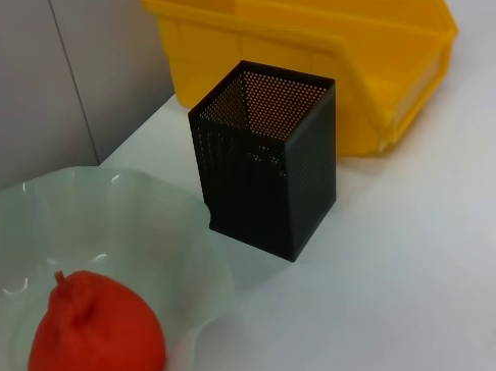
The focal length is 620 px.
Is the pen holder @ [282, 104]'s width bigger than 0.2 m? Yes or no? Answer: no
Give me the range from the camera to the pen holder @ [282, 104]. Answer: ~43.7 cm
